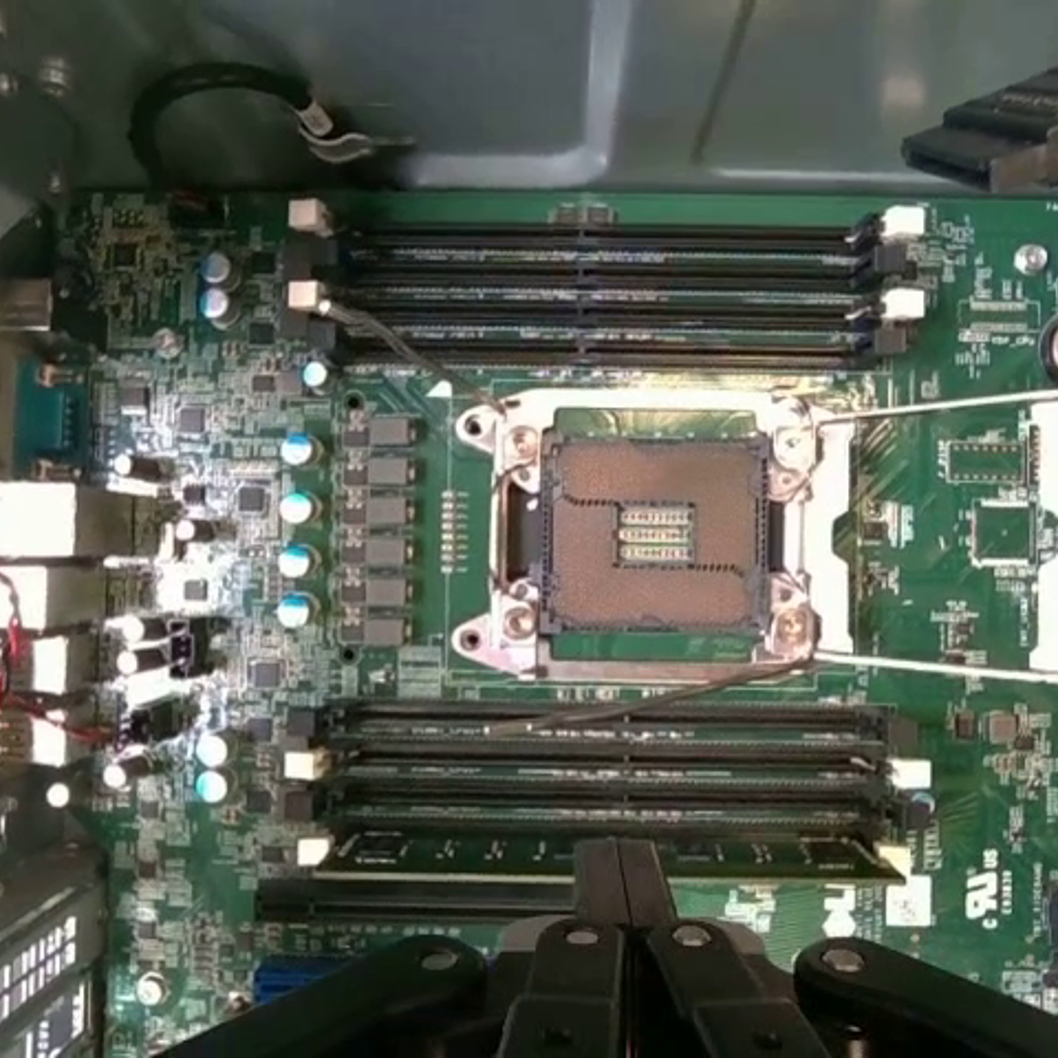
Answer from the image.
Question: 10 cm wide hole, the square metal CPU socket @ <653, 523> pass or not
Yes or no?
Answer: yes

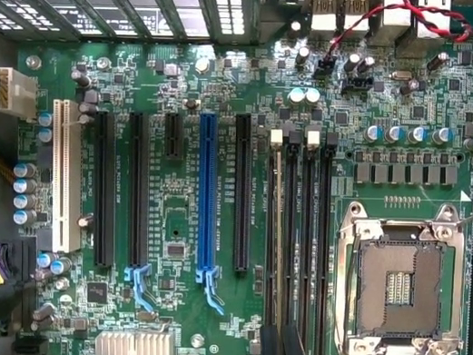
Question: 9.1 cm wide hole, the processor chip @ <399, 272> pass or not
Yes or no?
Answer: yes

